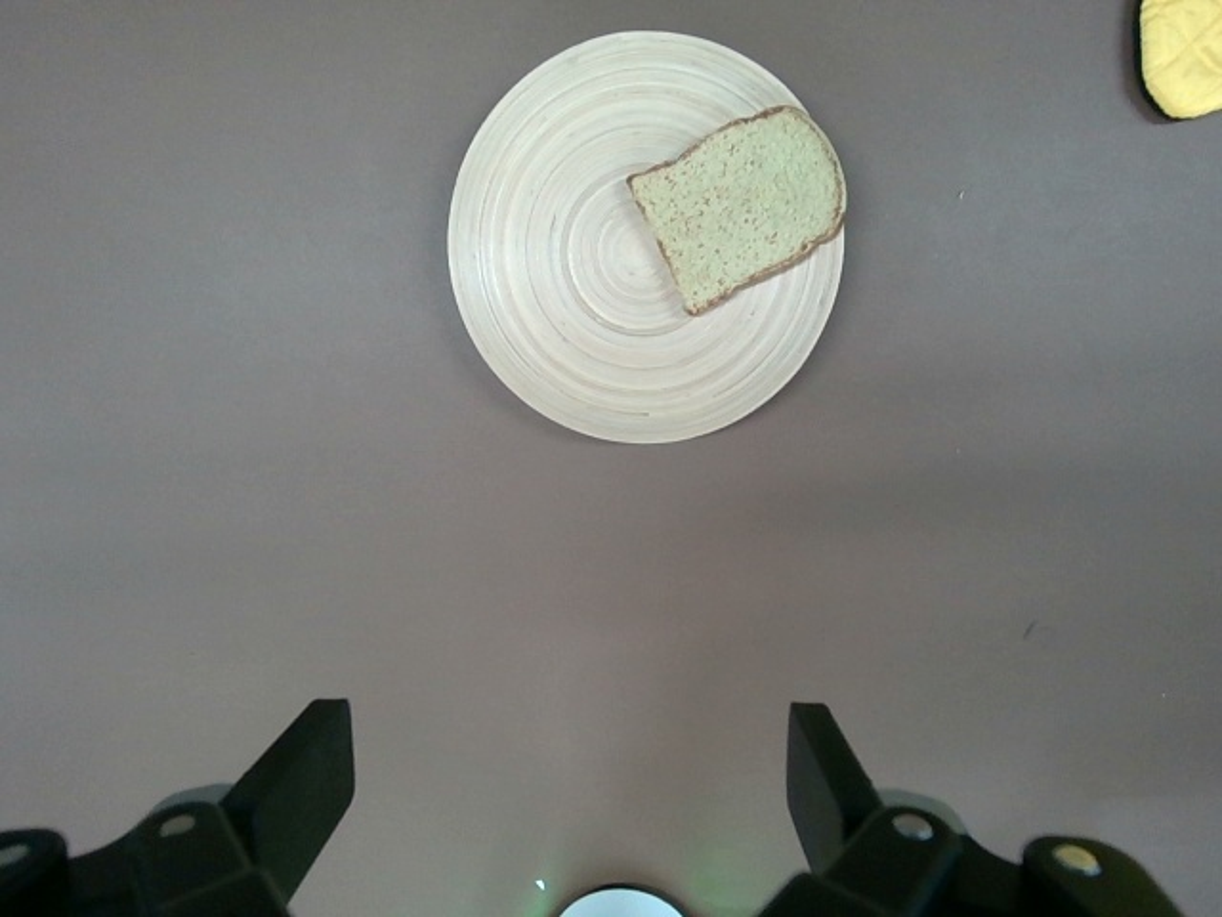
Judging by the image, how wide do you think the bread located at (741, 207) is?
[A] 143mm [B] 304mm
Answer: [A] 143mm
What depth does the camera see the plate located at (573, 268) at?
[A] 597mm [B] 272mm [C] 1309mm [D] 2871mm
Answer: [A] 597mm
